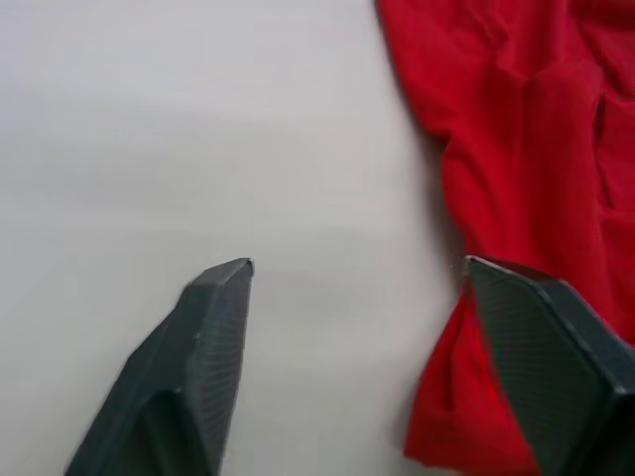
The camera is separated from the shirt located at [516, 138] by 16.4 centimeters.
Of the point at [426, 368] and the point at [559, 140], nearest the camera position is the point at [426, 368].
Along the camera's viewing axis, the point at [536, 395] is 6.9 centimeters out.
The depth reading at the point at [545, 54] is 19.6 centimeters.
